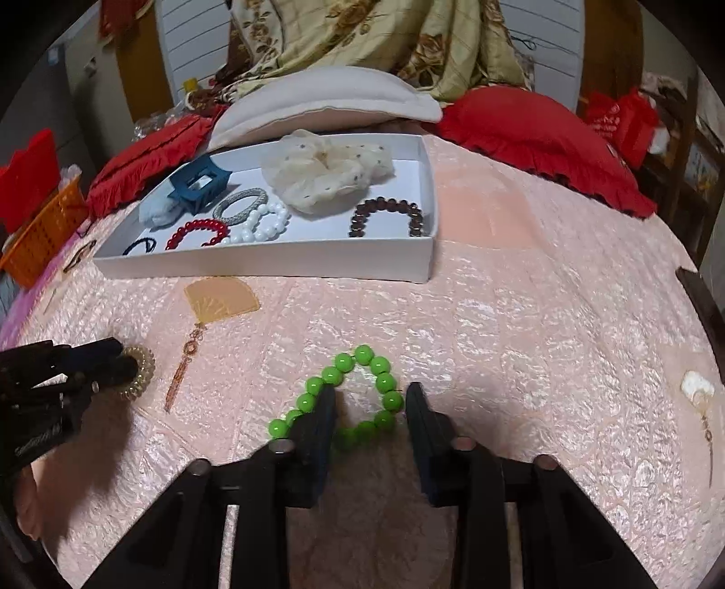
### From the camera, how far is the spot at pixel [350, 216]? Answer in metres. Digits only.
0.216

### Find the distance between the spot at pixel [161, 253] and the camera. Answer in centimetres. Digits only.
17.4

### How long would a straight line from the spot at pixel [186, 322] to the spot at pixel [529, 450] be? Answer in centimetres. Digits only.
21.7

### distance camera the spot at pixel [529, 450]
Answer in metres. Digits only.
0.104

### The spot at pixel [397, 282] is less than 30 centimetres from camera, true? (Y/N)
Y.

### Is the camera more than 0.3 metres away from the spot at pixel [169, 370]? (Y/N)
N.

